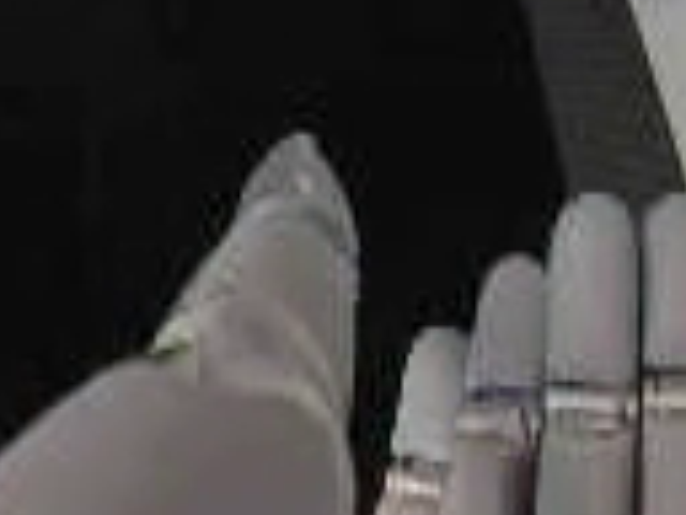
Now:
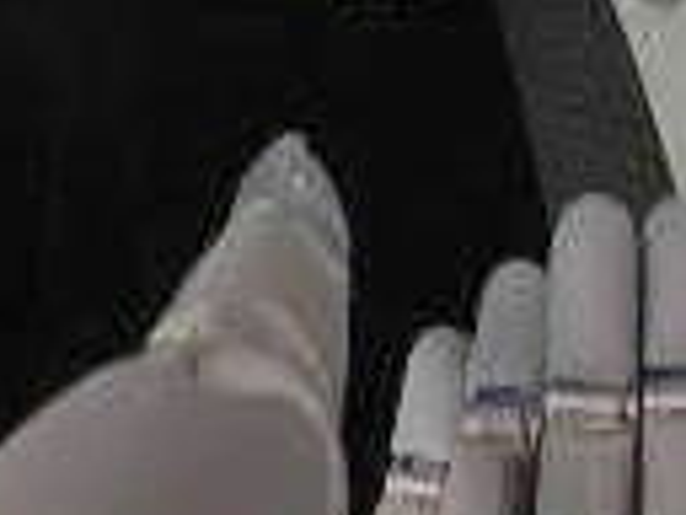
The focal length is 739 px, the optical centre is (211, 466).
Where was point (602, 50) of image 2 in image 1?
[644, 136]
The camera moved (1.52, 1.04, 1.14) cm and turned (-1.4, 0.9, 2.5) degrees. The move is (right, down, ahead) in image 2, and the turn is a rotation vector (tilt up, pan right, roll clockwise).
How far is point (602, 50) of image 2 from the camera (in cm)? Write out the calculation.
Same point in image 1: (644, 136)
Lens distortion: too large to triangulate
Depth ≈ 28.1 cm
